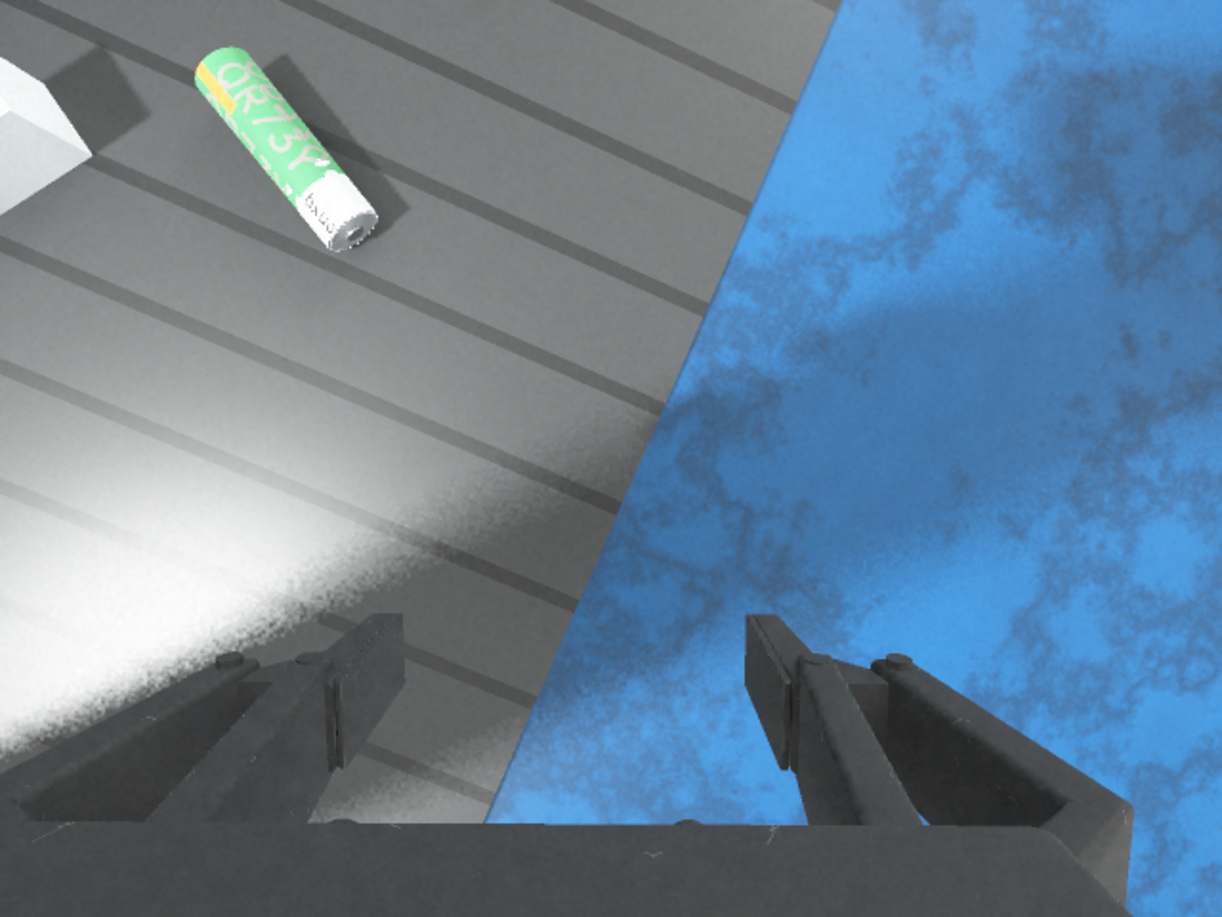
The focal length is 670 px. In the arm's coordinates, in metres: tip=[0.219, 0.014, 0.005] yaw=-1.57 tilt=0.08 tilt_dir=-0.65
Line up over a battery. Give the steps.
Battery: pixel (285, 148)
Going straight down, the gripper lands at: (577, 560)
Error right in the picture ≈ -0.098 m
Error up in the picture ≈ 0.145 m
Picture right, in the arm's axes = (cos(yaw), sin(yaw)) = (cos(-1.57), sin(-1.57)) = (0.001, -1.000)
Picture up, in the arm's axes = (-sin(yaw), cos(yaw)) = (1.000, 0.001)
Move = error right × picture right + error up × picture up = -0.098 × (0.001, -1.000) + 0.145 × (1.000, 0.001) = (0.145, 0.098) m
Goal = tip + move = (0.219, 0.014) + (0.145, 0.098) = (0.364, 0.112) m
Length of the move = √(0.145² + 0.098²) = 0.175 m
Lined up before the move (within 0.02 m)? 0.175 ≥ 0.02, so no
